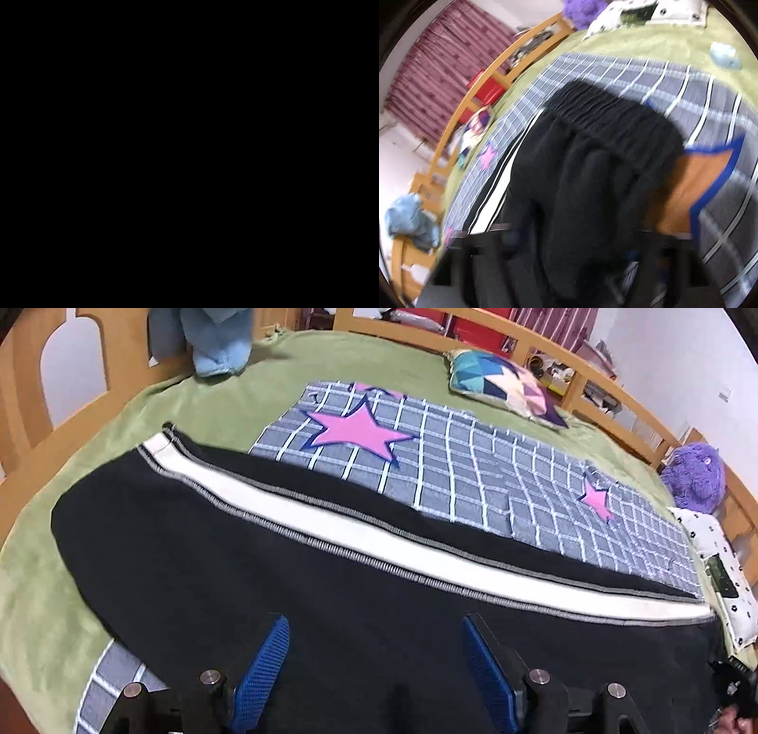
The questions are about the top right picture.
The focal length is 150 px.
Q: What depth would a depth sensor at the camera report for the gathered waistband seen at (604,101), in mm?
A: about 106 mm
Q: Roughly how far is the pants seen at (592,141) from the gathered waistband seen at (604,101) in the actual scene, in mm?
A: about 37 mm
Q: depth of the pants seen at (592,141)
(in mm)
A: about 97 mm
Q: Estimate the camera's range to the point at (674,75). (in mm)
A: about 125 mm
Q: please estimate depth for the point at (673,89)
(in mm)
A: about 125 mm
